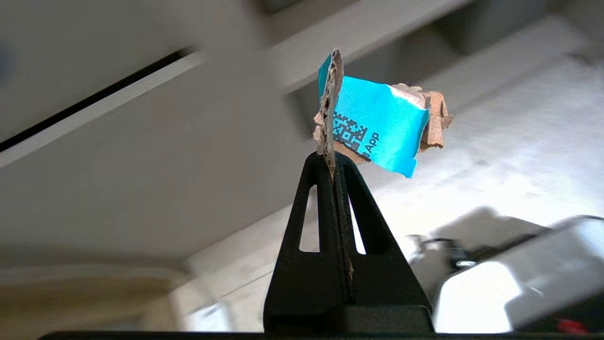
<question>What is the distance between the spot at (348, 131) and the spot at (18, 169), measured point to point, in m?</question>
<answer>0.317</answer>
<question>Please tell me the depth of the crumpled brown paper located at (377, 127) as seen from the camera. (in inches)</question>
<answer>4.4</answer>
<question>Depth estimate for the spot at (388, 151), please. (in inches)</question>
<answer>4.4</answer>
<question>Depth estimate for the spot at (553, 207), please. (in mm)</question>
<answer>670</answer>
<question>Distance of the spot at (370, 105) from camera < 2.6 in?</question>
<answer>no</answer>
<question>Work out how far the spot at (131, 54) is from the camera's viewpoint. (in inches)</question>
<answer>9.3</answer>
